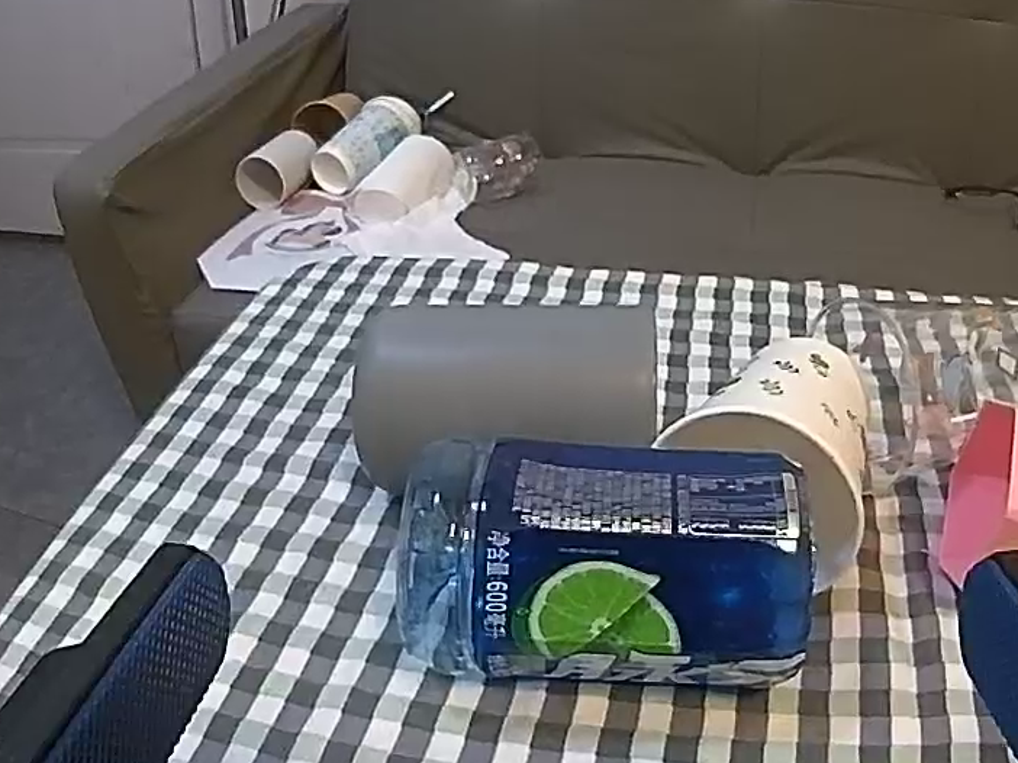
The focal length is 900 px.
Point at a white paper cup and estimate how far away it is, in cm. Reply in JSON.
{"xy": [274, 168], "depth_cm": 103.8}
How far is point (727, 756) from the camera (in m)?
0.232
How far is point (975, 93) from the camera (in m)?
1.091
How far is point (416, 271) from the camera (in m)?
0.481
